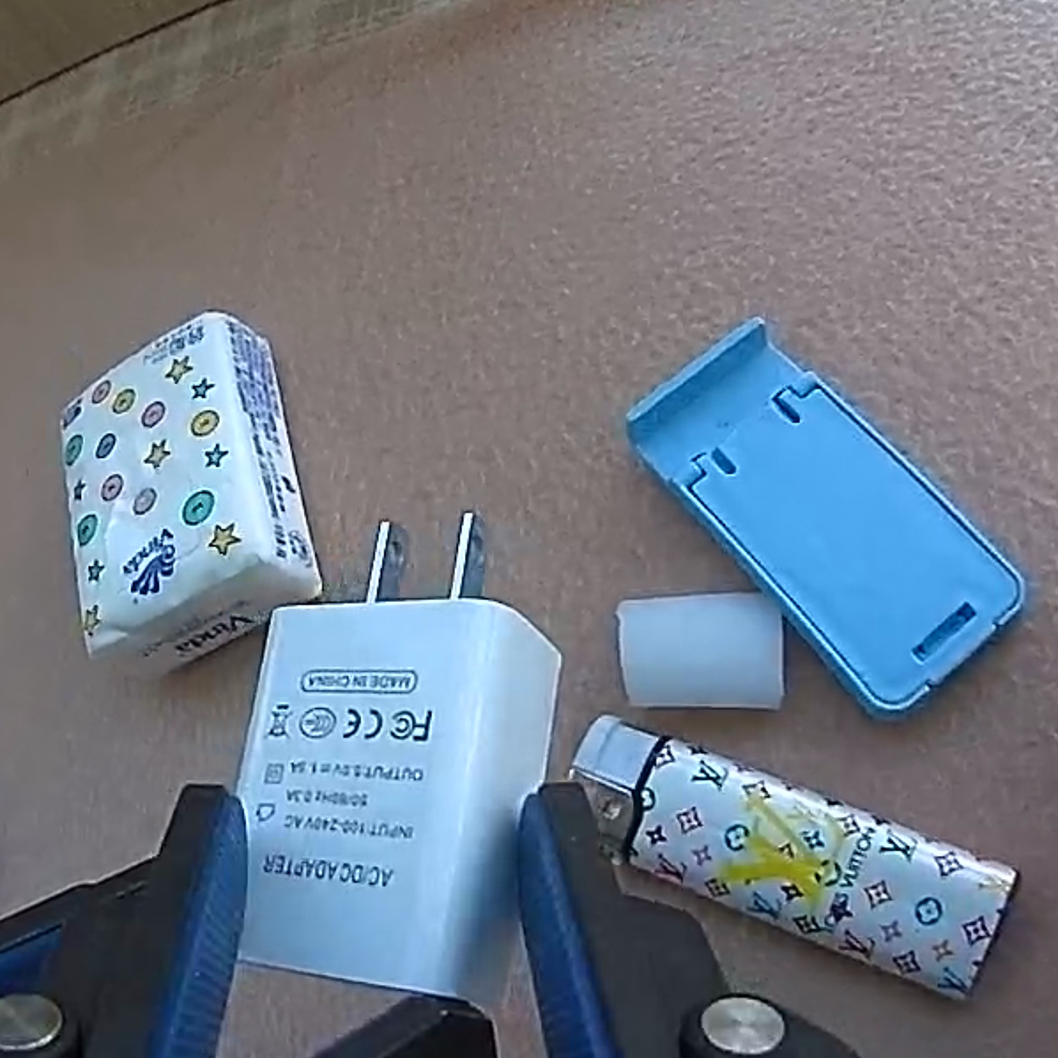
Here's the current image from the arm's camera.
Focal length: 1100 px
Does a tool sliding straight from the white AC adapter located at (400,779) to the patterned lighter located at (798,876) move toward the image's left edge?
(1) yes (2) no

2

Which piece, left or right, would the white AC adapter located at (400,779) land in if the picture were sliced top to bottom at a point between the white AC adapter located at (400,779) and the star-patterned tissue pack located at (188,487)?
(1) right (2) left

1

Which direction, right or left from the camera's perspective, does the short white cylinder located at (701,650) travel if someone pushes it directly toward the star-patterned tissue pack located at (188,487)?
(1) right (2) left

2

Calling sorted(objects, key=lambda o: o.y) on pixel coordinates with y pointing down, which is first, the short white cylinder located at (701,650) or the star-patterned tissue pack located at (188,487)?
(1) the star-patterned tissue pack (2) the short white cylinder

1

